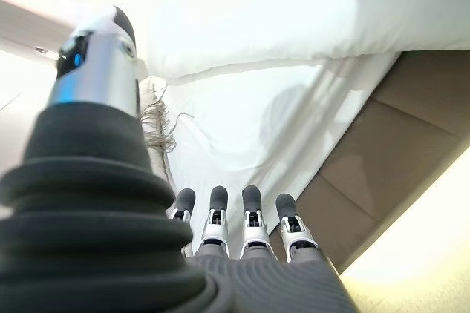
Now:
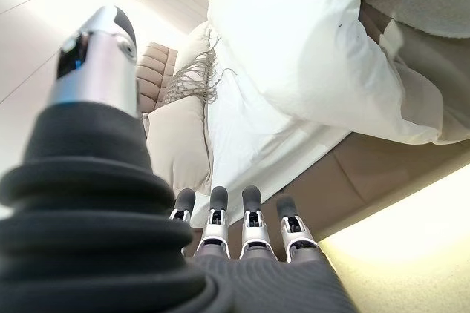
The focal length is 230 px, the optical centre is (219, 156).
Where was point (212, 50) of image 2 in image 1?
[160, 100]
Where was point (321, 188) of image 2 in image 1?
[323, 218]
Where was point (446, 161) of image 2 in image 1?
[452, 155]
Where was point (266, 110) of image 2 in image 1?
[240, 143]
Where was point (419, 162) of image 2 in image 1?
[424, 163]
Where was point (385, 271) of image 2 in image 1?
[421, 299]
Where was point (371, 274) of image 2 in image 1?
[406, 307]
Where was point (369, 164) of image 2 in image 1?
[368, 178]
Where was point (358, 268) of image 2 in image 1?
[389, 305]
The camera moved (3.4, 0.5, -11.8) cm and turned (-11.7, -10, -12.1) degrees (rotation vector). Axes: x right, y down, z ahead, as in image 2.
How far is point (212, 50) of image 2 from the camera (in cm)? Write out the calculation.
In image 1: (160, 100)
Lens distortion: small
Corrected for the turn = (160, 100) rotated by (11.7, 10, 12.1) degrees = (217, 41)
Disparity in y = 41 − 50 = -9 px, too small to triangulate
Estimated depth ≈ 149.7 cm
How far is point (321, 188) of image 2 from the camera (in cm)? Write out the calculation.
In image 1: (323, 218)
Lens distortion: small
Corrected for the turn = (323, 218) rotated by (11.7, 10, 12.1) degrees = (358, 199)
Disparity in x = 358 − 321 = 37 px
Pixels from centre = 358 − 219 = 139 px
Depth = (focal length × move right − pixels from centre × move ahead) / disparity = (230 × 3.4 − 139 × (-11.8)) / 37 = (782 − (-1640.2)) / 37 = 2422.2 / 37 = 65.5 cm
